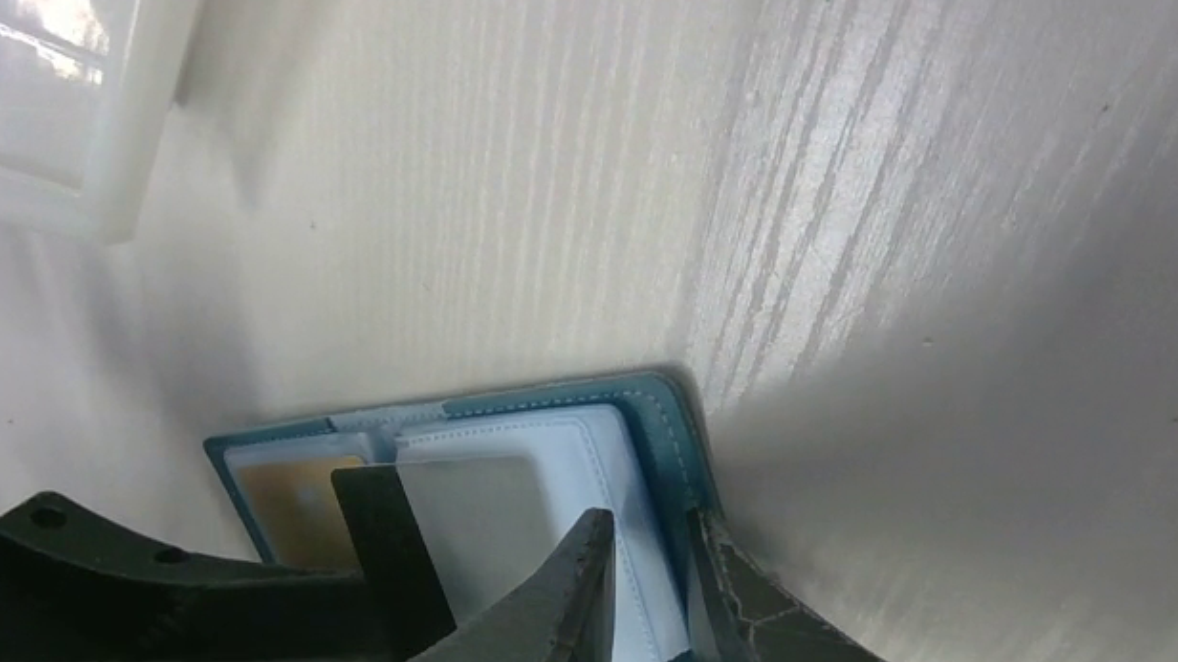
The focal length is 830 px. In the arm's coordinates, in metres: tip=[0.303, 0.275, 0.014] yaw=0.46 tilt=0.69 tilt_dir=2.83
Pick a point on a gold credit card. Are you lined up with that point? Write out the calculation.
Gold credit card: at (287, 488)
Going straight down, the gripper lands at: (661, 511)
Gap right in the image ≈ -0.114 m
Gap up in the image ≈ -0.027 m (as if seen from straight overhead; perspective puts the point's pixel above the landing spot)
Image right, in the arm's axes = (cos(yaw), sin(yaw)) = (cos(0.46), sin(0.46)) = (0.896, 0.444)
Image up, in the arm's axes = (-sin(yaw), cos(yaw)) = (-0.444, 0.896)
Move = gap right · image right + gap up · image up = -0.114 · (0.896, 0.444) + (-0.027) · (-0.444, 0.896) = (-0.090, -0.075) m
Goal = tip + move = (0.303, 0.275) + (-0.090, -0.075) = (0.213, 0.200) m
Length of the move = √((-0.090)² + (-0.075)²) = 0.117 m
Lined up (within 0.02 m)? 0.117 ≥ 0.02, so no
